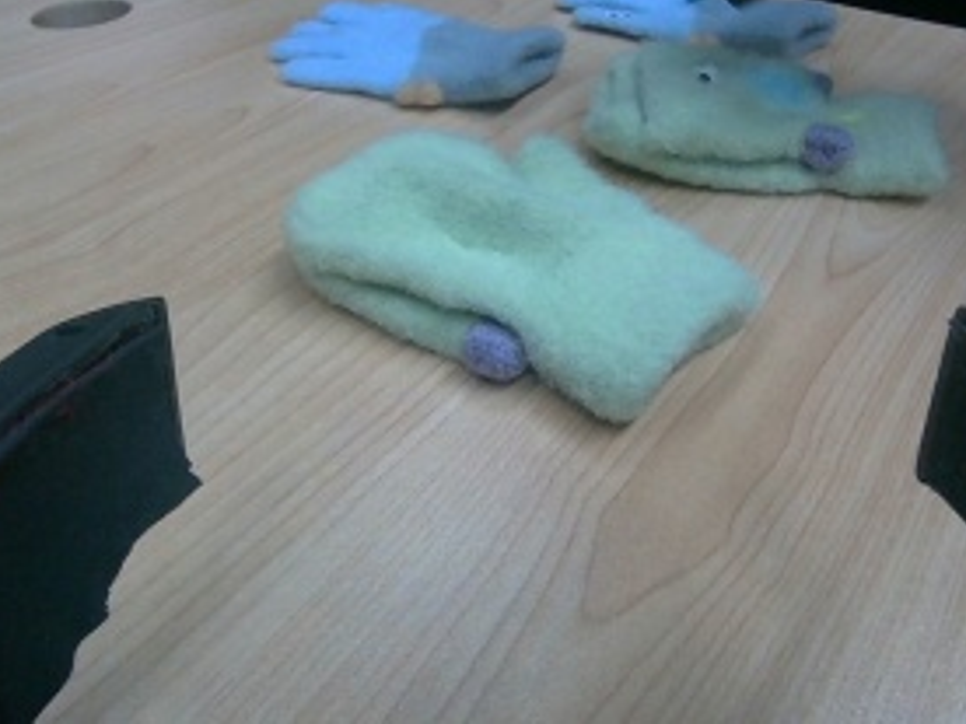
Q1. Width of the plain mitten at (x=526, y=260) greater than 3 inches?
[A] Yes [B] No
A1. [A] Yes

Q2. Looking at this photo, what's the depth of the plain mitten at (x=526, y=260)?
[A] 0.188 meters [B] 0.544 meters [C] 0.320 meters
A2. [A] 0.188 meters

